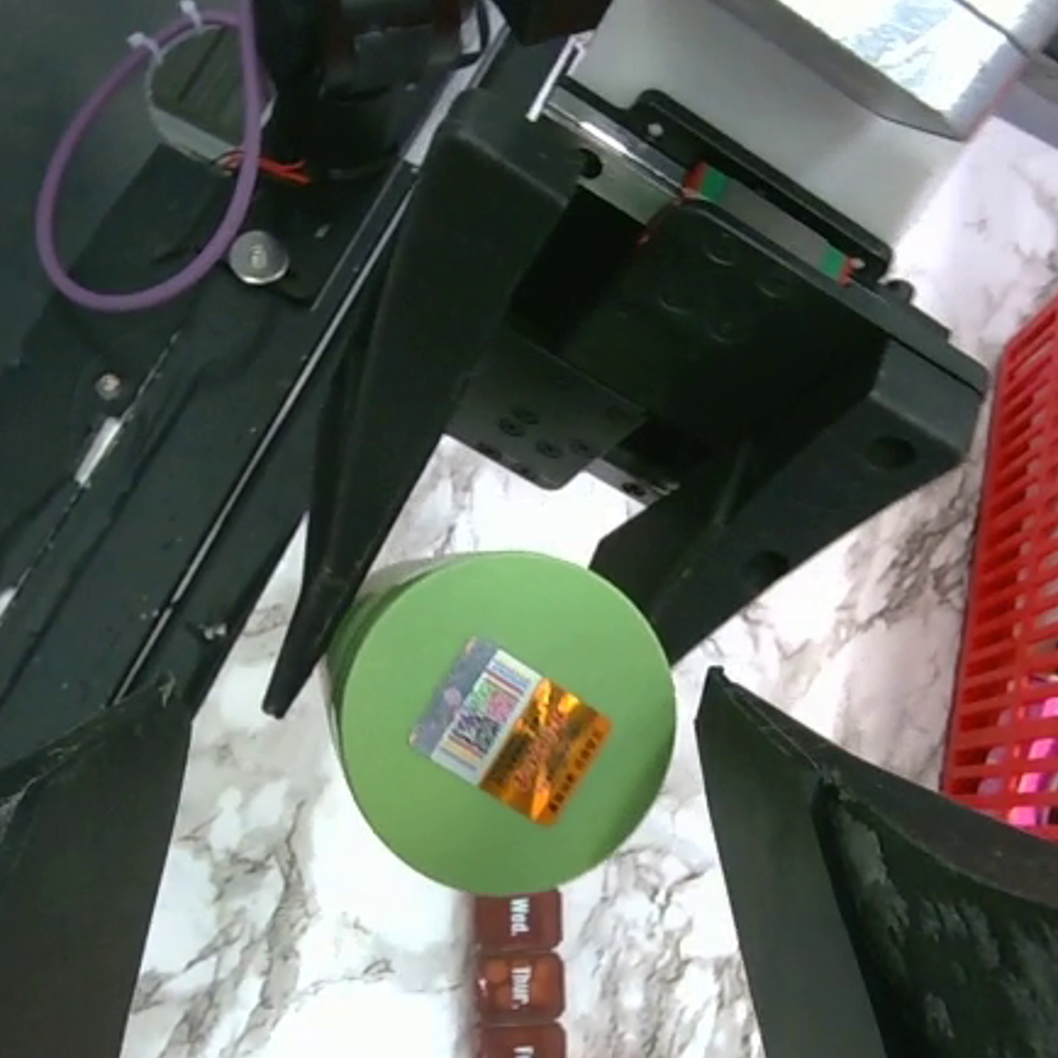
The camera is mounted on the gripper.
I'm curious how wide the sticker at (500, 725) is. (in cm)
It measures about 2.5 centimetres.

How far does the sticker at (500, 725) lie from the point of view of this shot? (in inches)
The depth is 5.3 inches.

